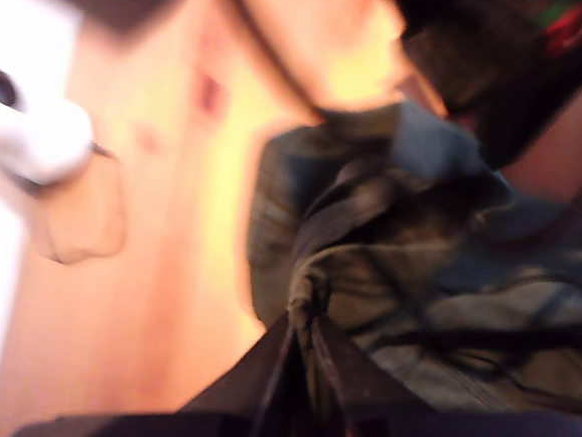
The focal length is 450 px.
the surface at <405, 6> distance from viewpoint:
15.2cm.
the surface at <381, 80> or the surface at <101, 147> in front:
The surface at <381, 80>.
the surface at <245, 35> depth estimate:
37.0cm.
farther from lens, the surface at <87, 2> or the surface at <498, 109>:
The surface at <87, 2>.
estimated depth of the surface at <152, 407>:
33.4cm.
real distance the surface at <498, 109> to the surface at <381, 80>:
16.7cm.
